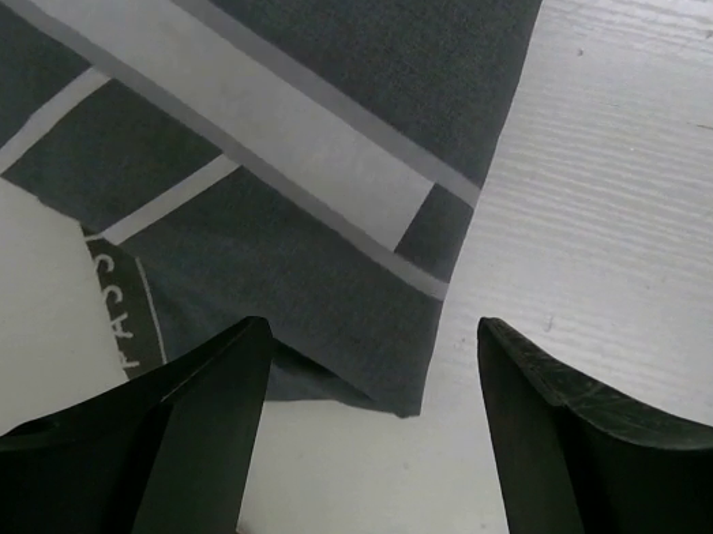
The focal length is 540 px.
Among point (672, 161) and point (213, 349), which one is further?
point (672, 161)

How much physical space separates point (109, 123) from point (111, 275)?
0.06 metres

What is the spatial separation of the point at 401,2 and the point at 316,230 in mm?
78

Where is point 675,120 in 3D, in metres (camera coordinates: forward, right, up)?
(0.160, 0.100, 0.046)

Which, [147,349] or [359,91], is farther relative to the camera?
[147,349]

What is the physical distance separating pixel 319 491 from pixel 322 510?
0.01 metres

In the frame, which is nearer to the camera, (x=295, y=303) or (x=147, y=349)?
(x=295, y=303)

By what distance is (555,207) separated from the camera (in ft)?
0.58

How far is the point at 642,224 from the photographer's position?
17.4cm

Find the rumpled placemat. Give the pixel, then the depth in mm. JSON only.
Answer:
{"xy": [360, 56], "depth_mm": 167}

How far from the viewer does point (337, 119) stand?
0.574ft

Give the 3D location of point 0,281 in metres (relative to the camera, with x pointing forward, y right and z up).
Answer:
(0.220, -0.141, -0.006)

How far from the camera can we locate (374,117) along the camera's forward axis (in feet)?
0.57

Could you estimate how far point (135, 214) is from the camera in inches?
7.56

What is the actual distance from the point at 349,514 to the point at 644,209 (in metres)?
0.18

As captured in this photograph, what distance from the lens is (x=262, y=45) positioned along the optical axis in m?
0.17

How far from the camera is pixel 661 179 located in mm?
167

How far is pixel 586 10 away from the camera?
15.2 centimetres
